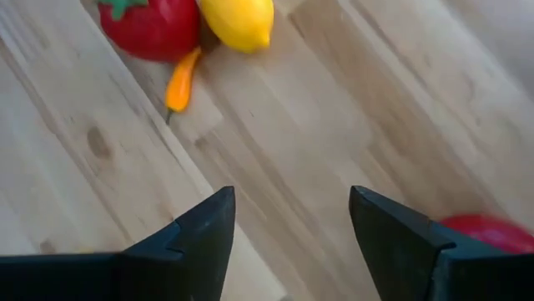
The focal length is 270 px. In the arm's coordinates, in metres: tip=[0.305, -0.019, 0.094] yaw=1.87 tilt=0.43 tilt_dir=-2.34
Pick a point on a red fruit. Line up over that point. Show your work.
Red fruit: pixel (151, 26)
Going straight down, the gripper lands at: (314, 177)
Error right in the picture ≈ -0.100 m
Error up in the picture ≈ 0.101 m
Picture right, in the arm's axes = (cos(yaw), sin(yaw)) = (cos(1.87), sin(1.87)) = (-0.295, 0.956)
Picture up, in the arm's axes = (-sin(yaw), cos(yaw)) = (-0.956, -0.295)
Move = error right · picture right + error up · picture up = -0.100 · (-0.295, 0.956) + 0.101 · (-0.956, -0.295) = (-0.067, -0.125) m
Goal = tip + move = (0.305, -0.019) + (-0.067, -0.125) = (0.238, -0.144) m
Length of the move = √((-0.067)² + (-0.125)²) = 0.142 m
Lined up already (within 0.02 m)? 0.142 ≥ 0.02, so no
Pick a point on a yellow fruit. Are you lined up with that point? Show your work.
Yellow fruit: pixel (239, 19)
Going straight down, the gripper lands at: (314, 177)
Error right in the picture ≈ -0.045 m
Error up in the picture ≈ 0.106 m
Picture right, in the arm's axes = (cos(yaw), sin(yaw)) = (cos(1.87), sin(1.87)) = (-0.295, 0.956)
Picture up, in the arm's axes = (-sin(yaw), cos(yaw)) = (-0.956, -0.295)
Move = error right · picture right + error up · picture up = -0.045 · (-0.295, 0.956) + 0.106 · (-0.956, -0.295) = (-0.088, -0.074) m
Goal = tip + move = (0.305, -0.019) + (-0.088, -0.074) = (0.217, -0.093) m
Length of the move = √((-0.088)² + (-0.074)²) = 0.115 m
Lined up (within 0.02 m)? 0.115 ≥ 0.02, so no
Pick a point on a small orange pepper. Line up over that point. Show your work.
Small orange pepper: pixel (178, 88)
Going straight down, the gripper lands at: (314, 177)
Error right in the picture ≈ -0.107 m
Error up in the picture ≈ 0.072 m
Picture right, in the arm's axes = (cos(yaw), sin(yaw)) = (cos(1.87), sin(1.87)) = (-0.295, 0.956)
Picture up, in the arm's axes = (-sin(yaw), cos(yaw)) = (-0.956, -0.295)
Move = error right · picture right + error up · picture up = -0.107 · (-0.295, 0.956) + 0.072 · (-0.956, -0.295) = (-0.037, -0.124) m
Goal = tip + move = (0.305, -0.019) + (-0.037, -0.124) = (0.268, -0.143) m
Length of the move = √((-0.037)² + (-0.124)²) = 0.129 m
Lined up already (within 0.02 m)? 0.129 ≥ 0.02, so no
